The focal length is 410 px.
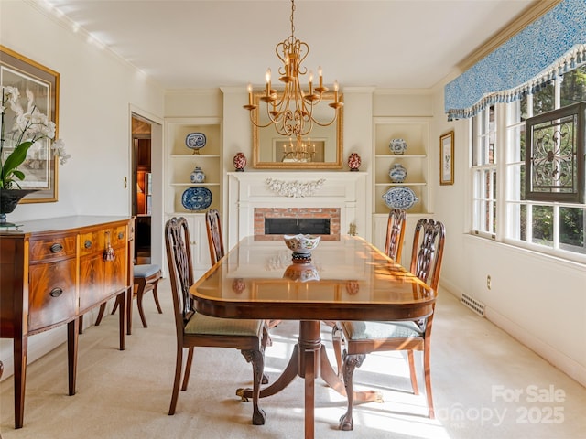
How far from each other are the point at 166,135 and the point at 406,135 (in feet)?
11.0

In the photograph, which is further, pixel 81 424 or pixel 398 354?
pixel 398 354

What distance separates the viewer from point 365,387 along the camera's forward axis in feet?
7.97

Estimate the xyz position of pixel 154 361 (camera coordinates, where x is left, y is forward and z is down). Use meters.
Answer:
(0.94, 2.77, 0.97)

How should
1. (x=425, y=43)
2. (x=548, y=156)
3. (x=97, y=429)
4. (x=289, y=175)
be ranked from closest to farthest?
(x=97, y=429), (x=548, y=156), (x=425, y=43), (x=289, y=175)

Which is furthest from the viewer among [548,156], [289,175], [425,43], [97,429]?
[289,175]

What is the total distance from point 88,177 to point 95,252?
1.33 metres

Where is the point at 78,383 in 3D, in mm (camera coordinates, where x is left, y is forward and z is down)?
(1287, 2441, 985)

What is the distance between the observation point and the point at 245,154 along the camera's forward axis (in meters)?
5.41

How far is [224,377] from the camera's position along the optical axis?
2.54 metres

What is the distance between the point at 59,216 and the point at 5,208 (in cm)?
96

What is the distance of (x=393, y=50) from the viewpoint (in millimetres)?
3992

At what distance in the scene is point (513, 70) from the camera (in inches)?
122

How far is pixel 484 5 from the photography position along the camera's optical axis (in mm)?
2986

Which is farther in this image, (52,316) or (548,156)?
(548,156)

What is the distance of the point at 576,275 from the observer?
2.55 m

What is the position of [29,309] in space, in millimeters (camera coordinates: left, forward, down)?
(1314, 2033, 450)

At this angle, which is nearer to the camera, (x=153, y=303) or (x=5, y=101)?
(x=5, y=101)

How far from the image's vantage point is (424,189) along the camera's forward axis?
5.66 meters

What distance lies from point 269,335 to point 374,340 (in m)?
1.39

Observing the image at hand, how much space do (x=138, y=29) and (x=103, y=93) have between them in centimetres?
74

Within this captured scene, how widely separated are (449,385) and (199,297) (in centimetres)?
172

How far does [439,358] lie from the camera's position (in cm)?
283
